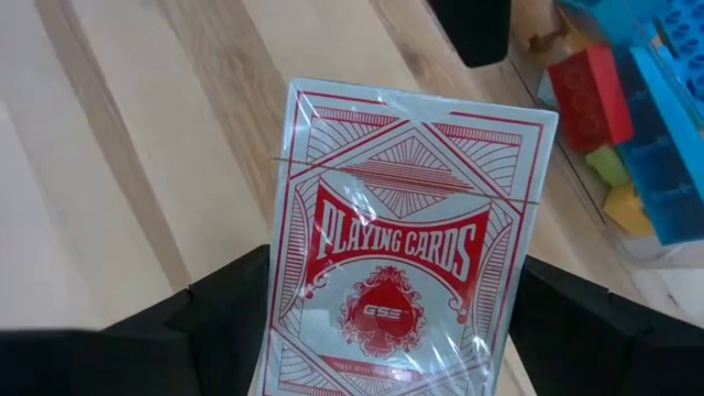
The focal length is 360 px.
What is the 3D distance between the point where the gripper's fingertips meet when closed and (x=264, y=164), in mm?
116

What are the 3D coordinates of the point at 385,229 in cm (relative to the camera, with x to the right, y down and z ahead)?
(0.9, 0.8, 9.0)

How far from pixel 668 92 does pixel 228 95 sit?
0.892 feet

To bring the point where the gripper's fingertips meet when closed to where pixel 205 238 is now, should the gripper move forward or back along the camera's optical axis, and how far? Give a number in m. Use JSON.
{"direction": "forward", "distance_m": 0.072}

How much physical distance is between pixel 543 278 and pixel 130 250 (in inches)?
6.83

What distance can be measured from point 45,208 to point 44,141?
0.035 m

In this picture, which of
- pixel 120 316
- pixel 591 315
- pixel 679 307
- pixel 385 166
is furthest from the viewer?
pixel 679 307

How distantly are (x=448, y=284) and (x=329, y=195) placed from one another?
0.123 feet

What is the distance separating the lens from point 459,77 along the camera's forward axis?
0.262m

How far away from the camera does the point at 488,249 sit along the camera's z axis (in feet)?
0.290

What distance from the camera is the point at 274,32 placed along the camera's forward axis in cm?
22.9

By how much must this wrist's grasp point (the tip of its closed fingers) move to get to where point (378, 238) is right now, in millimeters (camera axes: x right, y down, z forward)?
(-4, -9, -19)

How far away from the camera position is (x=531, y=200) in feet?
0.284

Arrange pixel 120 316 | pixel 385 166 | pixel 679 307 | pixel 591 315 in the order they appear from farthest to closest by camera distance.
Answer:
pixel 679 307, pixel 120 316, pixel 385 166, pixel 591 315

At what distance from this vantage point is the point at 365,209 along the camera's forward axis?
0.294 ft

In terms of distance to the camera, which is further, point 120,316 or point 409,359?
point 120,316

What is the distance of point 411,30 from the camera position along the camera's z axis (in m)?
0.263

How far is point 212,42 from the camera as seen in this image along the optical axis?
21.5cm

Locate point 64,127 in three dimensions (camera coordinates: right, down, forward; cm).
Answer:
(-14.4, -3.6, 17.8)

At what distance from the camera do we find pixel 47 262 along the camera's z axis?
15.9 cm

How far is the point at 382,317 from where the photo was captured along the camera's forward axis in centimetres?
9.3

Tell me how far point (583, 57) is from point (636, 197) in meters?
0.102

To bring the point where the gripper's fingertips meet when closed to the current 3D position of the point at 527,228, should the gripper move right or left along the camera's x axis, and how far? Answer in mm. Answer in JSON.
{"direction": "right", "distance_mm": 33}

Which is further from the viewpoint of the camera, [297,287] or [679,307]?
[679,307]

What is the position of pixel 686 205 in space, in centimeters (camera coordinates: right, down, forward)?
(20.6, 0.4, 21.7)

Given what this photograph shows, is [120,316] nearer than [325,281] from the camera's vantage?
No
